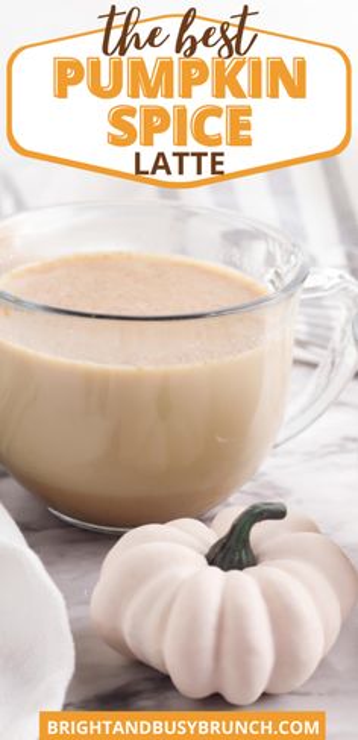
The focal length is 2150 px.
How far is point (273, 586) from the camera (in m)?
0.558
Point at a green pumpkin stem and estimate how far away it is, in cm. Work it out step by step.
Pixel: (240, 537)
Edges: (217, 566), (273, 504)
Apparent size = √((273 − 217)² + (566 − 504)²) = 84 px
Physical size ≈ 2.2 cm
Distance from the camera = focal length × physical size / apparent size = 2150 × 2.2 / 84 = 56.3 cm
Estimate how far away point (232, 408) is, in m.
0.613
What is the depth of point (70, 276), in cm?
63.9
